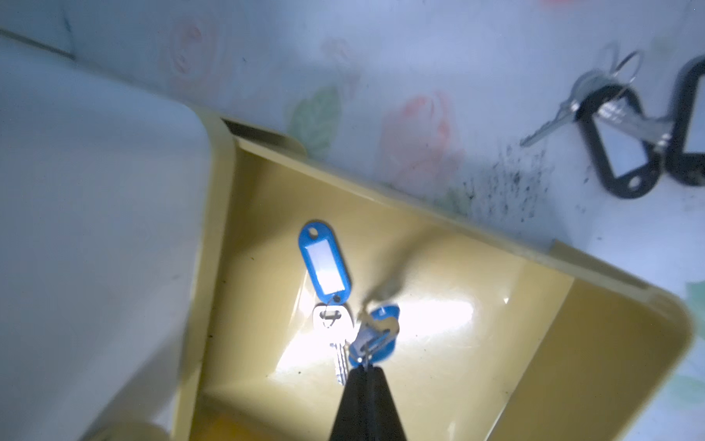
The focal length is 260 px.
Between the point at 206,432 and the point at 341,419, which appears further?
the point at 206,432

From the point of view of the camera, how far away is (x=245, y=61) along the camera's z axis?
15.7 cm

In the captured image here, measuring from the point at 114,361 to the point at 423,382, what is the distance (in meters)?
0.148

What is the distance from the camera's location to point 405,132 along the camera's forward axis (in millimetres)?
139

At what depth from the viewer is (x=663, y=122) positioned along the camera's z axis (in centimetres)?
10.9

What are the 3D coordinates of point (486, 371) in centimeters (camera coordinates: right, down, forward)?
(7.7, 8.0, 14.4)

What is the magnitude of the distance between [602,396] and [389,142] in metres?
0.134

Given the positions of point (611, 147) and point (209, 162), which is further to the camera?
point (611, 147)

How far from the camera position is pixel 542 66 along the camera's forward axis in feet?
0.390

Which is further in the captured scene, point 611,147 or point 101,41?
point 101,41

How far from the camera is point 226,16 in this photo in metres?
0.157

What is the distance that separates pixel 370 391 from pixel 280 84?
0.492 ft

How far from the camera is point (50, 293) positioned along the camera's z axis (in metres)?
0.057

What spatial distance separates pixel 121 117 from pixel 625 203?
18.8 cm

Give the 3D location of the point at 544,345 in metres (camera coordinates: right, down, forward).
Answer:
(0.100, 0.061, 0.131)

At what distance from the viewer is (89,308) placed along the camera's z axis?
0.214 ft

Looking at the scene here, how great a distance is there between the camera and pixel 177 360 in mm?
101

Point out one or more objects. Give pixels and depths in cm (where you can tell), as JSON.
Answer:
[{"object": "yellow drawer", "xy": [487, 391], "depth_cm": 14.6}, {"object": "blue-tagged key", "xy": [374, 337]}]
